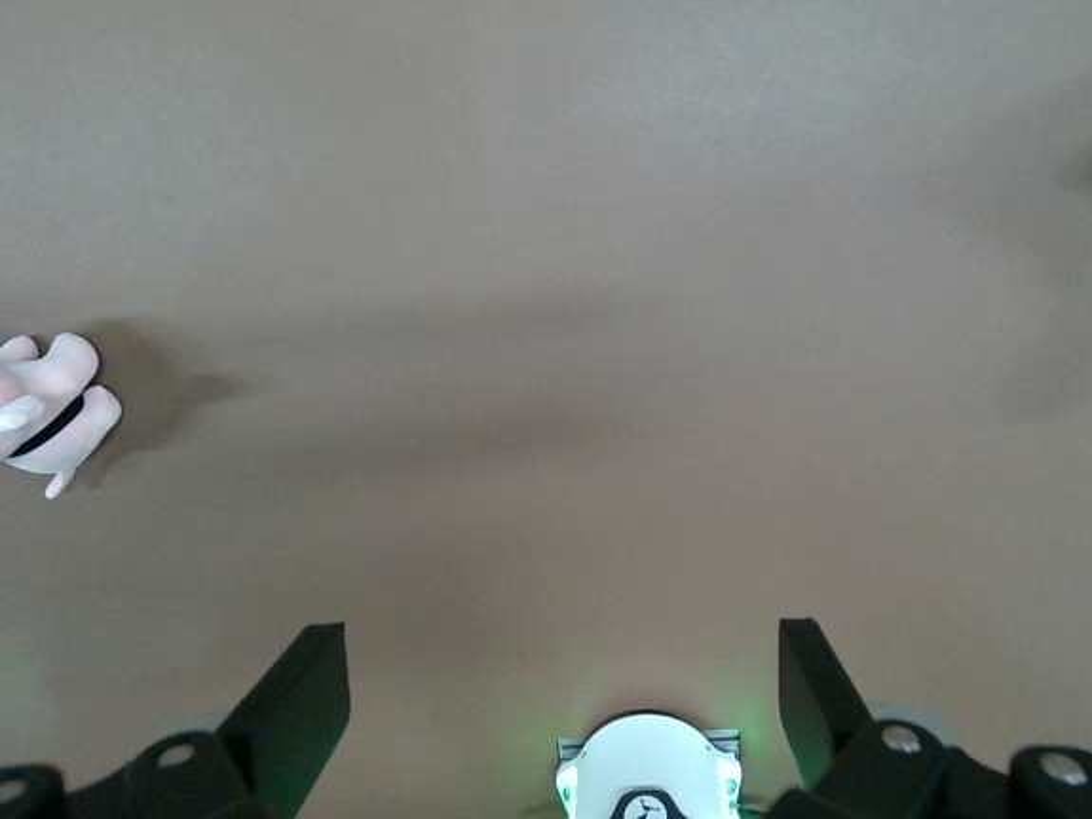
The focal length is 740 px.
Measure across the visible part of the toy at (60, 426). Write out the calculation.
Actual size ≈ 14.4 cm
Edge pixels: (60, 335), (60, 493)
Size in pixels = 493 − 335 = 158 px
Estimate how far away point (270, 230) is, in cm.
62.3
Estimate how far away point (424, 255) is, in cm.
62.7
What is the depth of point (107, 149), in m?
0.608
